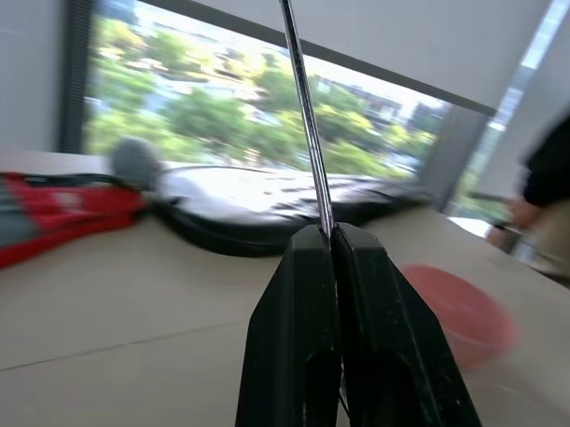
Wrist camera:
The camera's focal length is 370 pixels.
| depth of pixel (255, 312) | 73 mm |
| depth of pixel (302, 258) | 75 mm |
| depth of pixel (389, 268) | 72 mm |
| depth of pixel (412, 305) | 66 mm |
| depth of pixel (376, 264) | 73 mm |
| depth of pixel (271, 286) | 75 mm |
